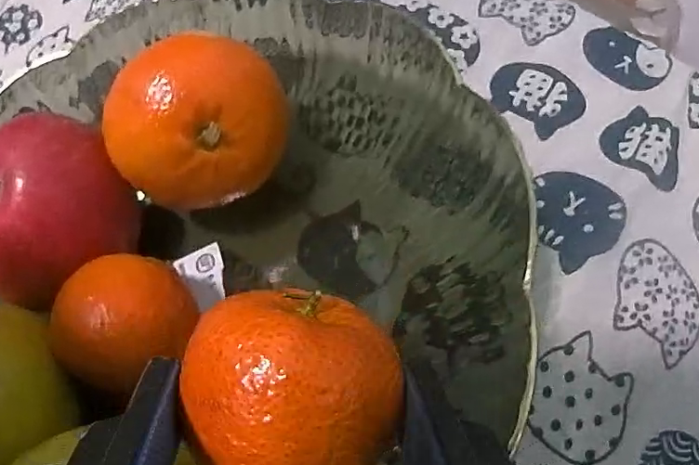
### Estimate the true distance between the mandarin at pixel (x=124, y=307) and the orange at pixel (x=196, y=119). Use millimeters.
Somewhere around 62 mm.

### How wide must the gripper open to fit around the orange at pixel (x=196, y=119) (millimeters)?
The orange at pixel (x=196, y=119): about 61 mm.

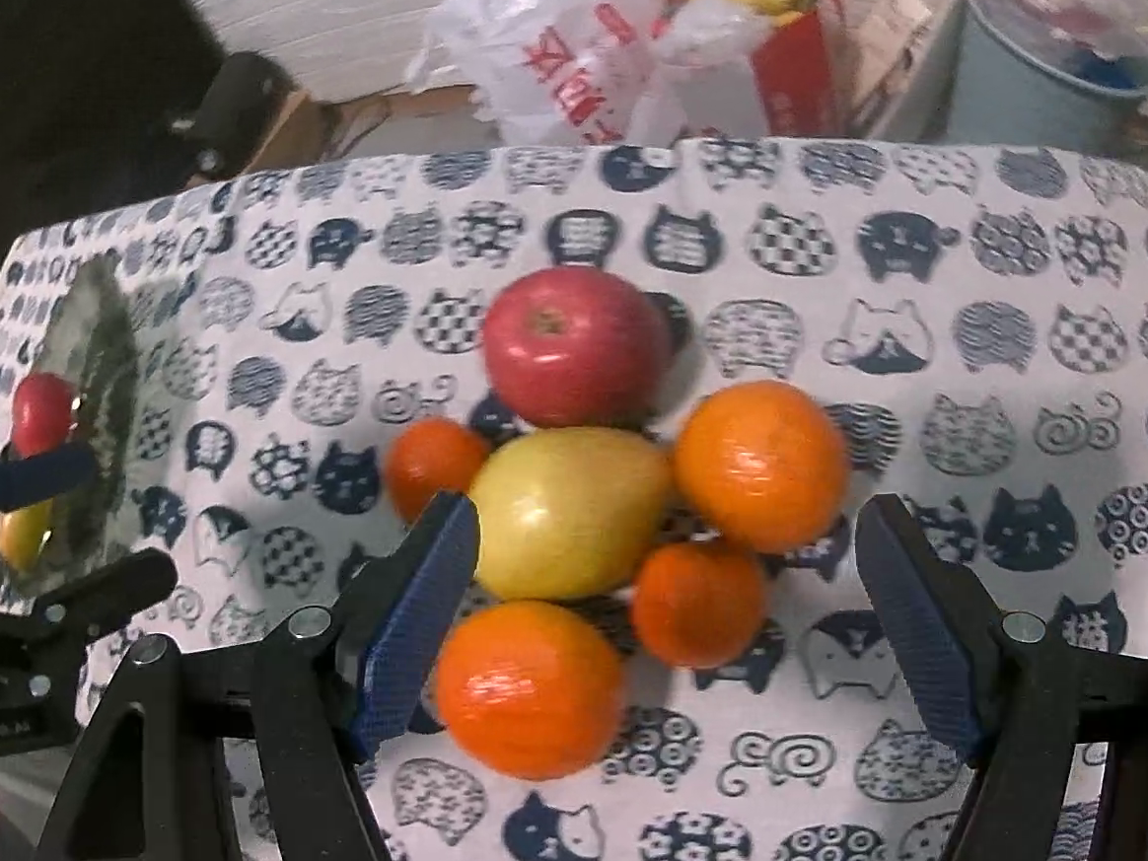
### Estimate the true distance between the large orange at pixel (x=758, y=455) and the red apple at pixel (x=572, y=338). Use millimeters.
Somewhere around 78 mm.

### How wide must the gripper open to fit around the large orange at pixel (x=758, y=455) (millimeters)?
The large orange at pixel (x=758, y=455): about 60 mm.

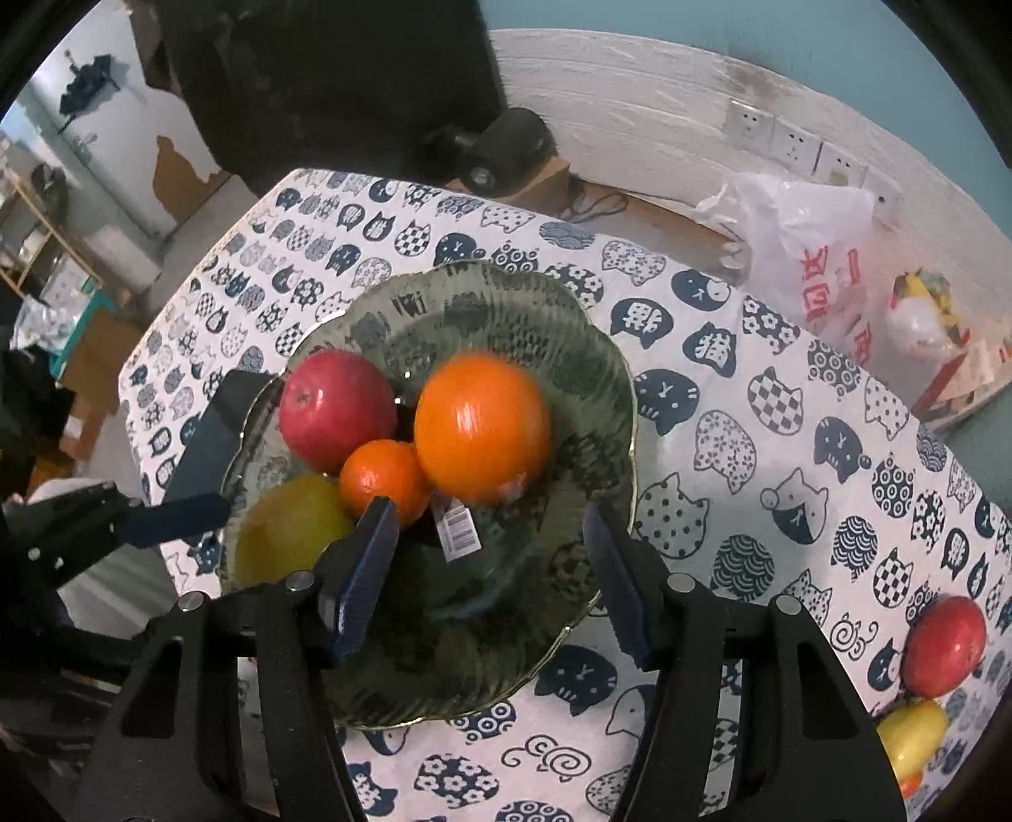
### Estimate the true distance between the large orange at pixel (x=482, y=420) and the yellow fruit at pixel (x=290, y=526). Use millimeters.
Somewhere around 107 mm.

